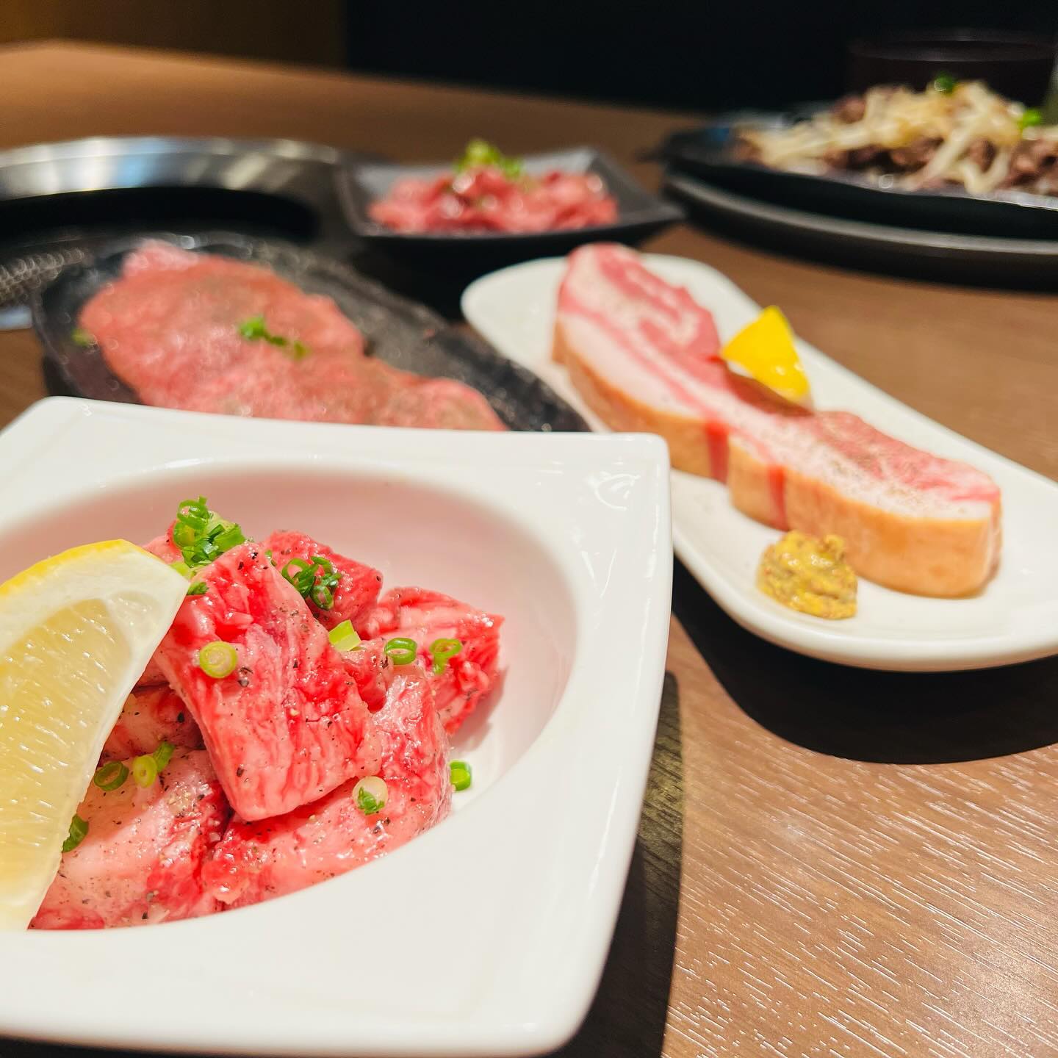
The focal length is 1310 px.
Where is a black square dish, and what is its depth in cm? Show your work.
Pixel: (499, 245)
Opposite edges: (347, 217), (680, 211)
Span in pixels = √((680 - 347)² + (217 - 211)²) = 333 px
Actual span ≈ 13.8 cm
Distance from the camera = focal length × actual span / span in pixels = 1310 × 13.8 / 333 = 54.3 cm
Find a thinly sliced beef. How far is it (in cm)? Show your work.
Pixel: (257, 348)
Opposite edges: (92, 297), (502, 425)
Span in pixels = √((502 - 92)² + (425 - 297)²) = 430 px
Actual span ≈ 13.6 cm
Distance from the camera = focal length × actual span / span in pixels = 1310 × 13.6 / 430 = 41.4 cm
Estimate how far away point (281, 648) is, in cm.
27.2
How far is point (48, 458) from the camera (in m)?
0.30
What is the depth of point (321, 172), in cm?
65.5
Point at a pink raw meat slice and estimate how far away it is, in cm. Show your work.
Pixel: (768, 433)
Opposite edges: (559, 300), (990, 572)
Span in pixels = √((990 - 559)² + (572 - 300)²) = 510 px
Actual span ≈ 14.5 cm
Distance from the camera = focal length × actual span / span in pixels = 1310 × 14.5 / 510 = 37.2 cm
